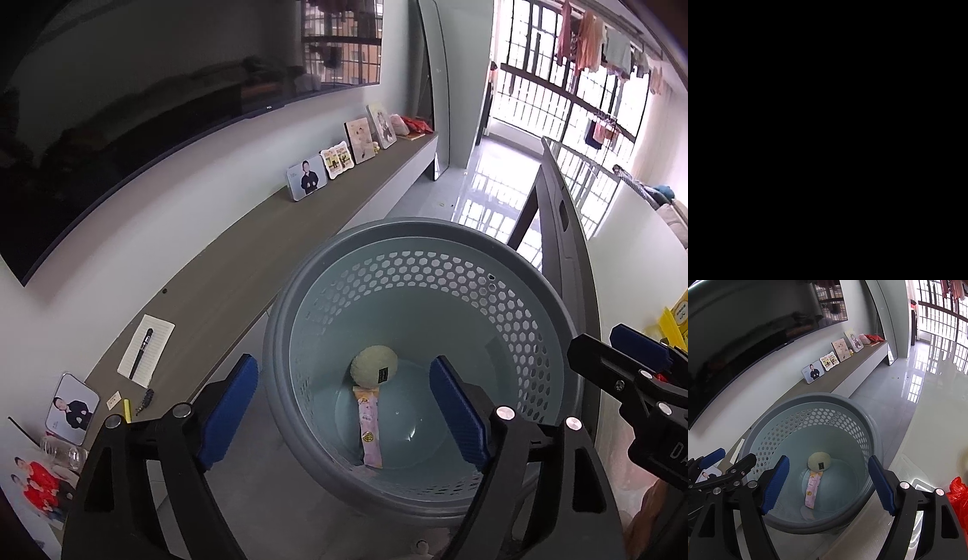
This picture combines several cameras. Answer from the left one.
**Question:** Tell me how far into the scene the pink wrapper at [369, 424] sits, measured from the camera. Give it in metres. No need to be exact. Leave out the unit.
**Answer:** 0.33

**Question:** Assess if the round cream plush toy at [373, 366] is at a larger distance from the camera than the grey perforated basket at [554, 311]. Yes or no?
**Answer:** yes

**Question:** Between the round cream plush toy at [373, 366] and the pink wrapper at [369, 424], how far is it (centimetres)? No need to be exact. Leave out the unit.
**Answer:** 9

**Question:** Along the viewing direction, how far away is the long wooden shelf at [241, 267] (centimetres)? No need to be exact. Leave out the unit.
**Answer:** 66

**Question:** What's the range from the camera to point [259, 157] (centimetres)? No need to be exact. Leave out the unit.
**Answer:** 75

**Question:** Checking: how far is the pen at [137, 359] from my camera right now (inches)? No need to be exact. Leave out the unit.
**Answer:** 19

